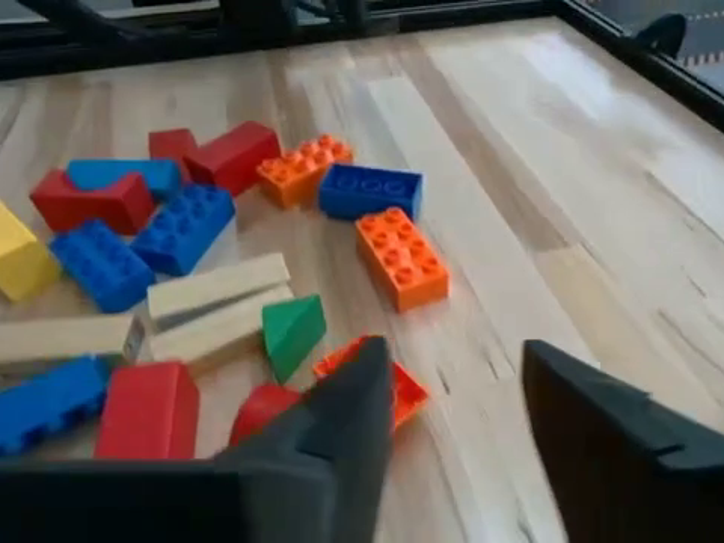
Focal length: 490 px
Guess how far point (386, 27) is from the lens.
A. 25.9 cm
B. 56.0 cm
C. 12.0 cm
B
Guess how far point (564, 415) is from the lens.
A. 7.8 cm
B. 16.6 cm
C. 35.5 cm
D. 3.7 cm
A
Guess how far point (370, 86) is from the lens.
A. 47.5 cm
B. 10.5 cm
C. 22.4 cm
A
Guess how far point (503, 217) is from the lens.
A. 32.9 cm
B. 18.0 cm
A
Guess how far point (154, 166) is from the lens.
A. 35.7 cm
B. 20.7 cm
A
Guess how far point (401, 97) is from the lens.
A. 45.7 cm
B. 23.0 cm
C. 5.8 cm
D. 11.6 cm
A
